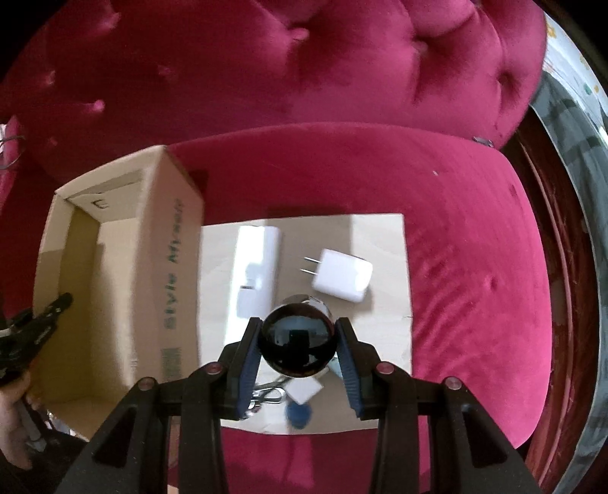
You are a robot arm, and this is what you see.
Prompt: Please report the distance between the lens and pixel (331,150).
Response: 0.299 metres

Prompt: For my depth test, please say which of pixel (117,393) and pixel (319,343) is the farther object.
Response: Pixel (117,393)

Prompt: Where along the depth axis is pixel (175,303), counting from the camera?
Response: 0.205 metres

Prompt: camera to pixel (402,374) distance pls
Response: 0.073 metres

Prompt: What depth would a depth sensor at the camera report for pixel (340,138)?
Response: 0.306 metres

